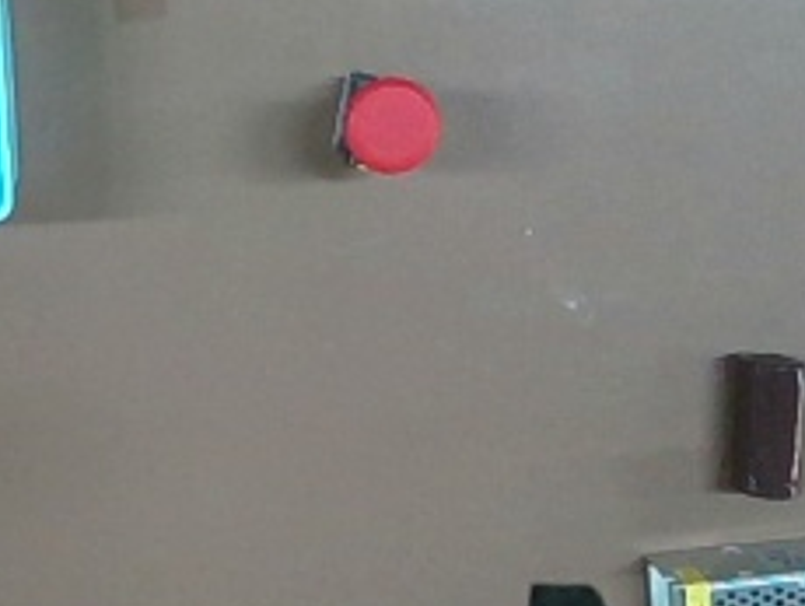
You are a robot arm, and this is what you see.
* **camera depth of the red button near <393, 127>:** 54.2 cm
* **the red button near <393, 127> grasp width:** 3.8 cm
